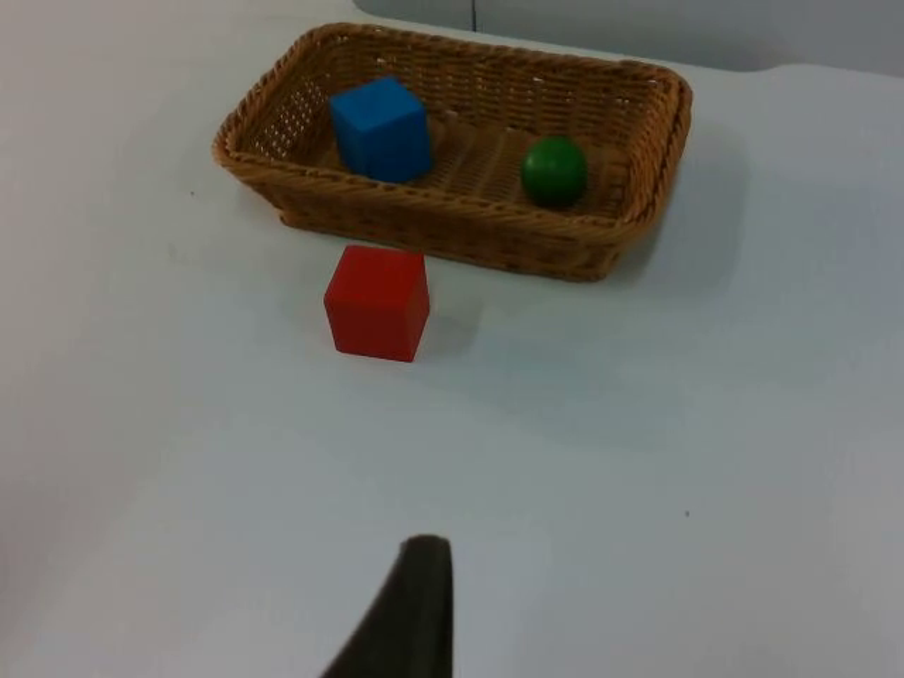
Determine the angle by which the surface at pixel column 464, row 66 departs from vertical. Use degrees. 18°
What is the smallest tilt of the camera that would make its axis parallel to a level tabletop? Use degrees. 48°
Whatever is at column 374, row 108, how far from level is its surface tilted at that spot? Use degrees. 0°
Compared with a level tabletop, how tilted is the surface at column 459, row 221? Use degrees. 64°
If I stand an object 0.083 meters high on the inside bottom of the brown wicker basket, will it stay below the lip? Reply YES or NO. NO
